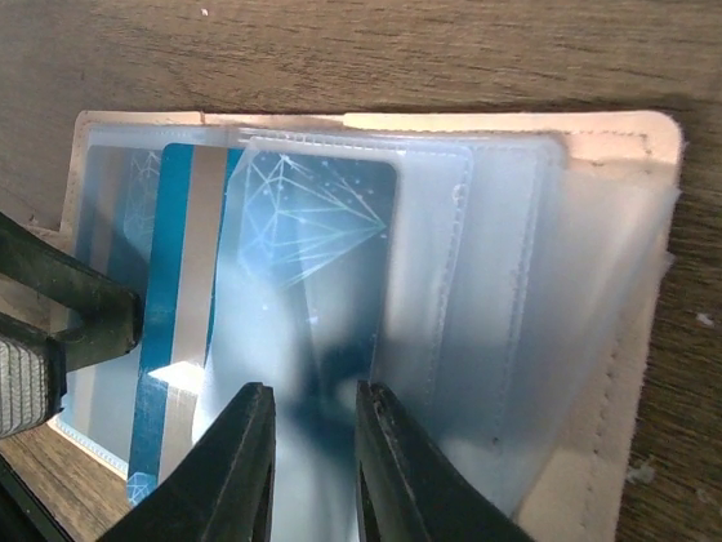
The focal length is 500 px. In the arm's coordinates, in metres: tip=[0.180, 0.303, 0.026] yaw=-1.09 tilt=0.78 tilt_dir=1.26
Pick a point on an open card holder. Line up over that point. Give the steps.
Open card holder: at (516, 258)
Going straight down, the gripper lands at: (335, 406)
Error right in the image ≈ 0.035 m
Error up in the image ≈ 0.029 m
Image right, in the arm's axes = (cos(yaw), sin(yaw)) = (cos(-1.09), sin(-1.09)) = (0.462, -0.887)
Image up, in the arm's axes = (-sin(yaw), cos(yaw)) = (0.887, 0.462)
Move = error right × image right + error up × image up = 0.035 × (0.462, -0.887) + 0.029 × (0.887, 0.462) = (0.042, -0.018) m
New position = tip + move = (0.180, 0.303) + (0.042, -0.018) = (0.222, 0.285) m
Distance to move = √(0.042² + (-0.018)²) = 0.046 m
Already lined up (within 0.02 m)? 0.046 ≥ 0.02, so no
